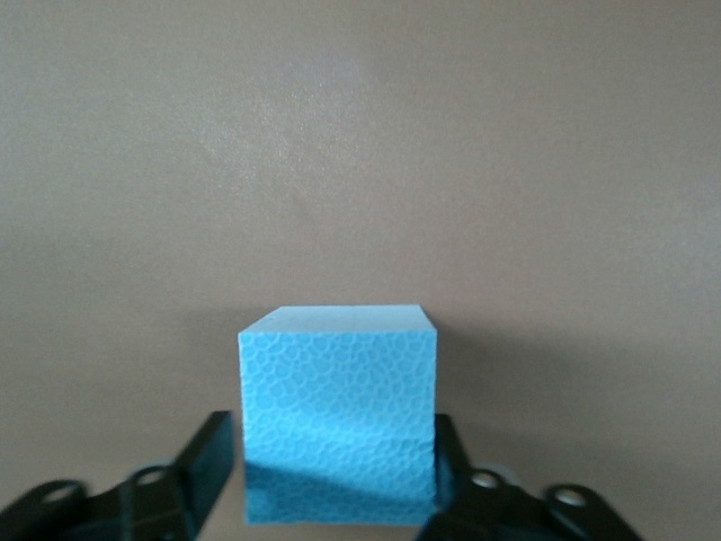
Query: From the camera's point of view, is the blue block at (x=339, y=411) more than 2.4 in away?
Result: Yep
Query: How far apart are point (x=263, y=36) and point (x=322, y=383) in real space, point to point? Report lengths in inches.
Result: 5.8 in
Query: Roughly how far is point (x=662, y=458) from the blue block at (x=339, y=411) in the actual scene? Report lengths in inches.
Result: 6.0 in
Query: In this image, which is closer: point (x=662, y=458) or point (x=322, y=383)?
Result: Point (x=322, y=383)
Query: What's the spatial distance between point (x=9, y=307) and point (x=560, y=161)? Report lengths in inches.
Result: 9.8 in
